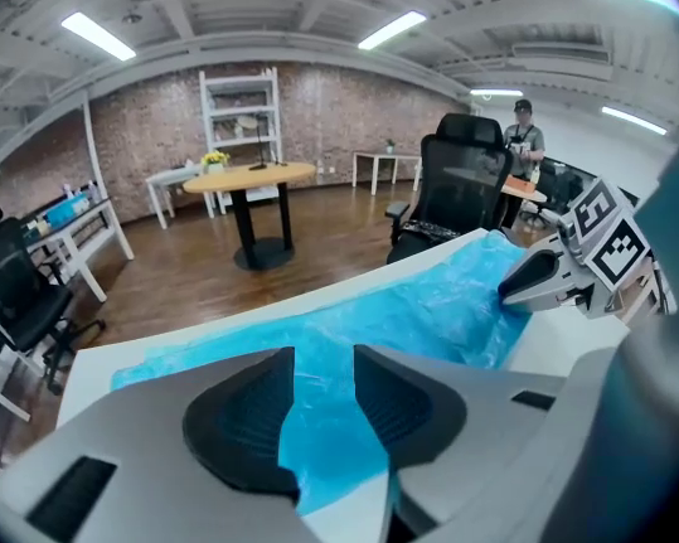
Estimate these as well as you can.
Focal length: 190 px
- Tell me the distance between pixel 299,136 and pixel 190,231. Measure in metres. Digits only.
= 2.386
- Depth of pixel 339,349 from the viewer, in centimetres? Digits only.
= 18.7
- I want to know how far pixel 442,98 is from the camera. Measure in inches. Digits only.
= 135.2
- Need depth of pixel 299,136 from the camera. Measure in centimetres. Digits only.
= 279.6
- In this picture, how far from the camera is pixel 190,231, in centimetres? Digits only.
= 200.4
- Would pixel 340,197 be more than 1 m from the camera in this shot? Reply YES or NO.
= YES
